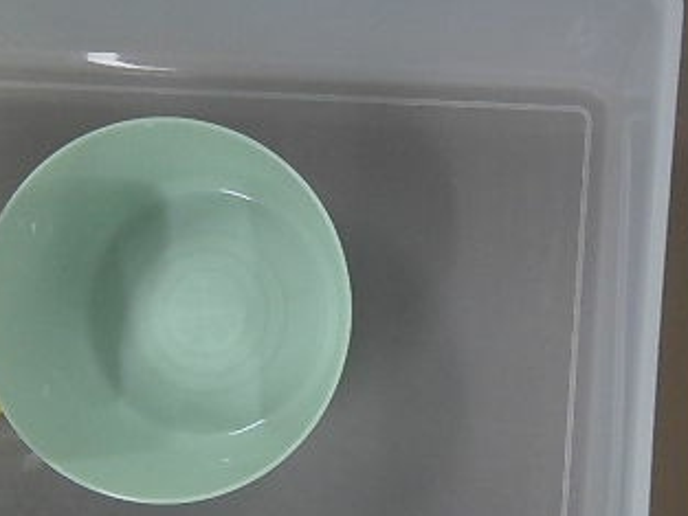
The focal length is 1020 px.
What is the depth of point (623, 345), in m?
0.274
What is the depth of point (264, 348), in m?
0.356
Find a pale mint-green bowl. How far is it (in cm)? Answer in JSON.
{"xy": [163, 301], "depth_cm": 36.0}
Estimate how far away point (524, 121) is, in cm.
35.1
